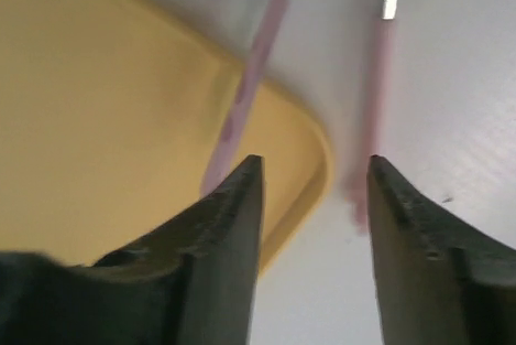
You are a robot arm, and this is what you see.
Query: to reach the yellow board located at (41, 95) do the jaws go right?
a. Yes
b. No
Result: b
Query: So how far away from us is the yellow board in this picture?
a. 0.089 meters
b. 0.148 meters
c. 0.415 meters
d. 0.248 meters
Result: d
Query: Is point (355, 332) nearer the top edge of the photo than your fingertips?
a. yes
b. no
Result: b
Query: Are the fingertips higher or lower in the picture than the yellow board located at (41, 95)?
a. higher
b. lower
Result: b
